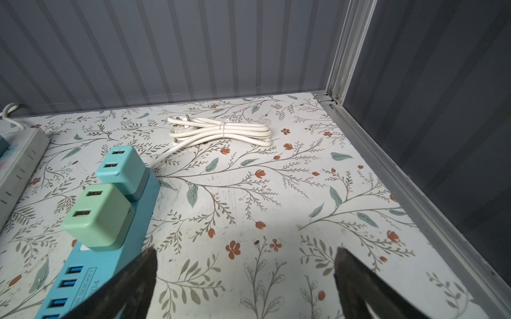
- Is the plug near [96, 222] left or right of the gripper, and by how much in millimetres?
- 118mm to the left
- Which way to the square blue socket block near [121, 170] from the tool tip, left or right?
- left
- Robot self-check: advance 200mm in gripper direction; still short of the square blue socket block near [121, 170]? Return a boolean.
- false
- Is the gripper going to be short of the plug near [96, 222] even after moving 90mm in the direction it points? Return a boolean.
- false
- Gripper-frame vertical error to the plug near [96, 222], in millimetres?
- 22mm down
